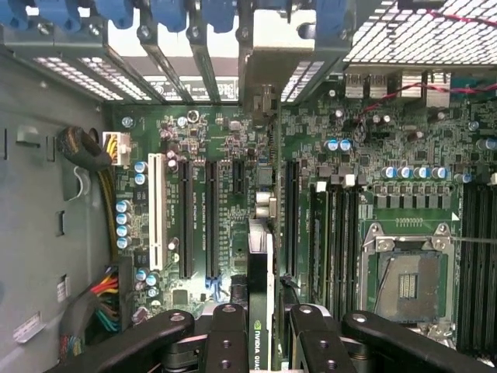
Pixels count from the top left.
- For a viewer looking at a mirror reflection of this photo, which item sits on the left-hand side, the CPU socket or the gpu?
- the CPU socket
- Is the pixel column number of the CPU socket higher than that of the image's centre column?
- yes
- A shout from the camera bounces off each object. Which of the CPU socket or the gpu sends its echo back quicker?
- the gpu
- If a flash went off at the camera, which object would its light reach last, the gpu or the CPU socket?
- the CPU socket
